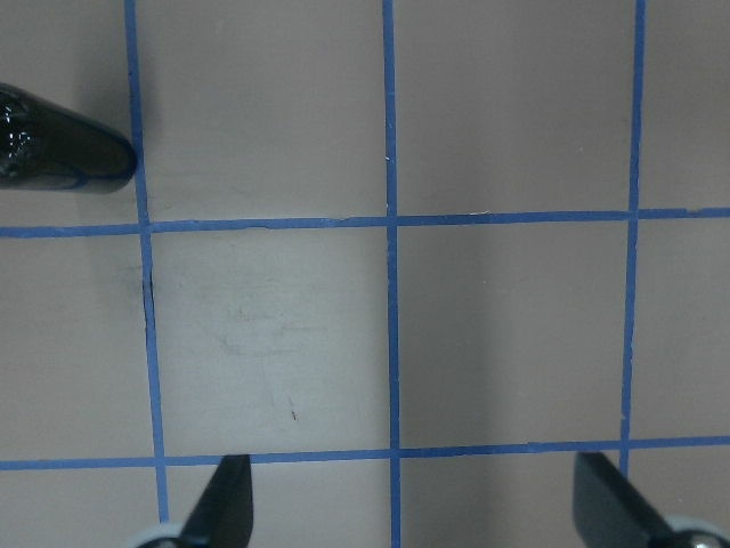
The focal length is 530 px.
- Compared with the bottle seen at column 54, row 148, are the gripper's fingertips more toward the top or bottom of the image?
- bottom
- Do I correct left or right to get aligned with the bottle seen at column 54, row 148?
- left
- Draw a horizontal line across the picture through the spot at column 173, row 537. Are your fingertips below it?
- no
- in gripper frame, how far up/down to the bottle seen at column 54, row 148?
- up 12.4 centimeters
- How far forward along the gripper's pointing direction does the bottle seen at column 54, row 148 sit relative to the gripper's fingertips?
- 22.4 centimeters
